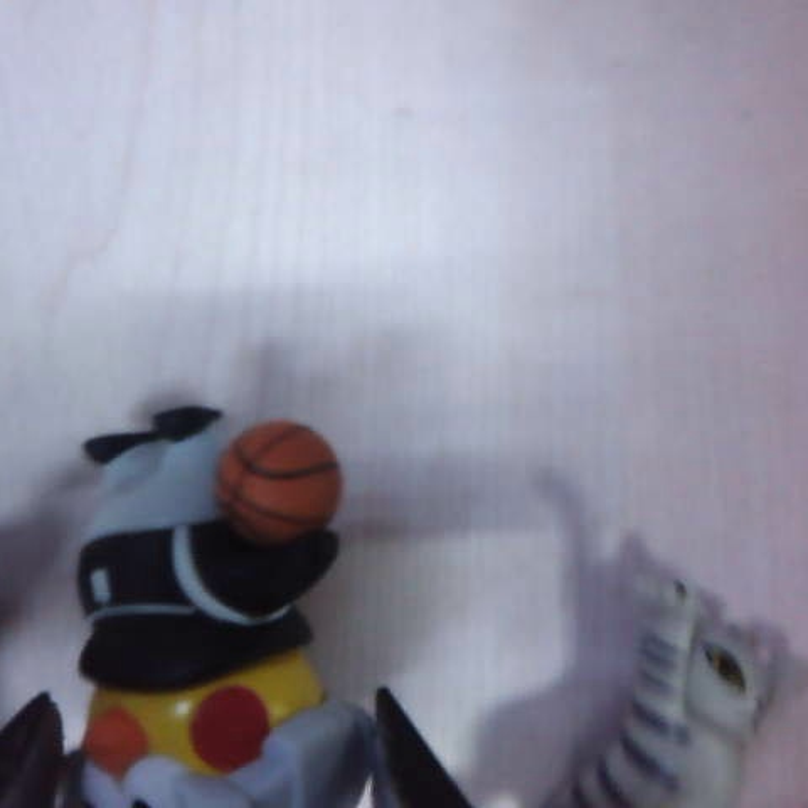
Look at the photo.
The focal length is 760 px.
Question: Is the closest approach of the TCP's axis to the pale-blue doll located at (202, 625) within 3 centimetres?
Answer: Yes

